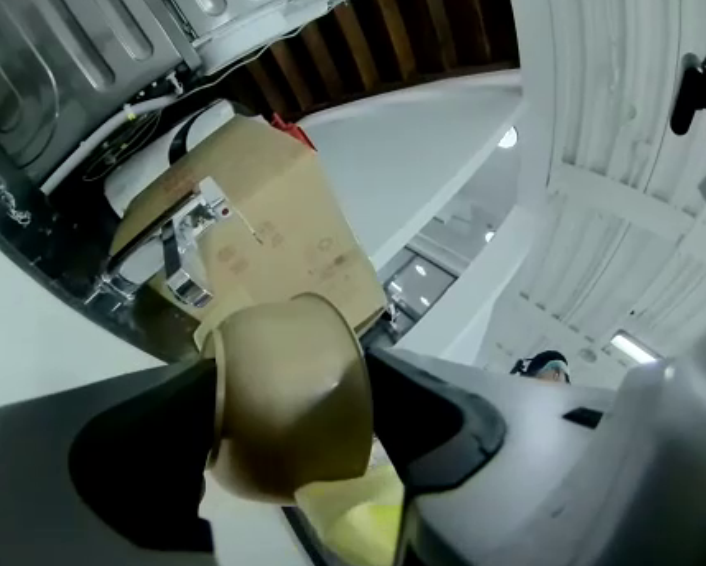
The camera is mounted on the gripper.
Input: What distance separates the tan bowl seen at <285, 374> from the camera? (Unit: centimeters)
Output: 10.0 cm or so.
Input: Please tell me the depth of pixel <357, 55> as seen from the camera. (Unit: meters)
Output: About 1.220 m.
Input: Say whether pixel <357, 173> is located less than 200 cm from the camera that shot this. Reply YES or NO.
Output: YES.
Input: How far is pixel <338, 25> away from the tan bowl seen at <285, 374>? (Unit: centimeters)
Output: Roughly 187.2 cm.
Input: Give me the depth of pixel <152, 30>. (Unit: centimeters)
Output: The depth is 20.7 cm.
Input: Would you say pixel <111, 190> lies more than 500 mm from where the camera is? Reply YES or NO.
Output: YES.
